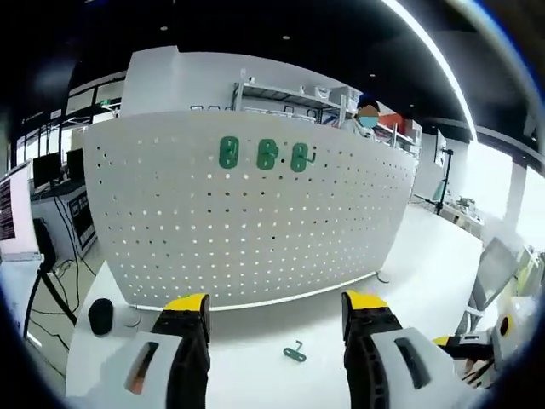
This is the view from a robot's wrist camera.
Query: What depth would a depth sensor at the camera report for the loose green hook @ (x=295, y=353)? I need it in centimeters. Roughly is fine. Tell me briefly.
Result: 24 cm.
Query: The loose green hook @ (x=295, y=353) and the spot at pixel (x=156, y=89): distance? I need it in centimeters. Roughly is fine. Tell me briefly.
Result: 296 cm
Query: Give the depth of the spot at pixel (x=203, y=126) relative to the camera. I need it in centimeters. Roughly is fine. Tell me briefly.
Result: The depth is 20 cm.
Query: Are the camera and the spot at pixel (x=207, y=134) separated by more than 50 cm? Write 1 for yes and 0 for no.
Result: 0
